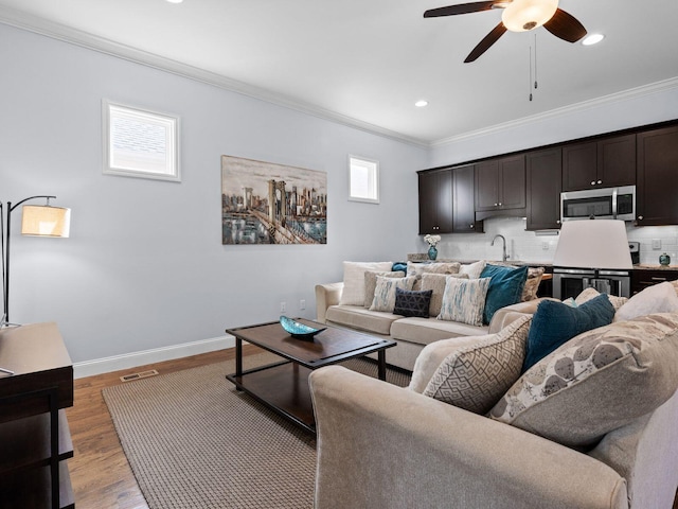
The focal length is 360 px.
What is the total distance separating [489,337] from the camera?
124 cm

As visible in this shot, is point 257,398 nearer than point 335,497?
No

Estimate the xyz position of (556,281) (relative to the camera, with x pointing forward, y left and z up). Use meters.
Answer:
(4.41, -2.65, -0.33)

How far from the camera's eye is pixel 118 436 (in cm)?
217

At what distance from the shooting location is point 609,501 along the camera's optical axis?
0.66 meters

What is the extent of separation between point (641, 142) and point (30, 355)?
5.60m

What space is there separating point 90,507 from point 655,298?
2.54 meters

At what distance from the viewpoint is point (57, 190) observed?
298cm

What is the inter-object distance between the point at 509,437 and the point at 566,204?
463cm

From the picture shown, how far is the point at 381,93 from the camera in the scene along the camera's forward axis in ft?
14.1

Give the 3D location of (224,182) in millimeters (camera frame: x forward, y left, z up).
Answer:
(3924, 1246, 775)

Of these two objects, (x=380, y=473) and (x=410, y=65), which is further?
(x=410, y=65)

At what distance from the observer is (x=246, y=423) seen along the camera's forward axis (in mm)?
2289

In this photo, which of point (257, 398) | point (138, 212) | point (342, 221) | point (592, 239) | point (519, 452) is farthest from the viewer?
point (342, 221)

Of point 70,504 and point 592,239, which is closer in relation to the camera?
point 70,504

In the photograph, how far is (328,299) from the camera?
13.2 ft

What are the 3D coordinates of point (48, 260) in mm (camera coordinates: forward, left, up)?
(2943, 2366, -47)

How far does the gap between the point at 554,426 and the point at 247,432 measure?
5.98ft

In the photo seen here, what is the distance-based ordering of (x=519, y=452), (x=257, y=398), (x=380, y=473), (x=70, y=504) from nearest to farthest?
(x=519, y=452), (x=380, y=473), (x=70, y=504), (x=257, y=398)

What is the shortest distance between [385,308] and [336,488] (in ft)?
8.00

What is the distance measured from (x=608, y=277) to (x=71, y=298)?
17.5 feet

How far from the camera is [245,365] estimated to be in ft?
11.2

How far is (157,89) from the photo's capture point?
137 inches
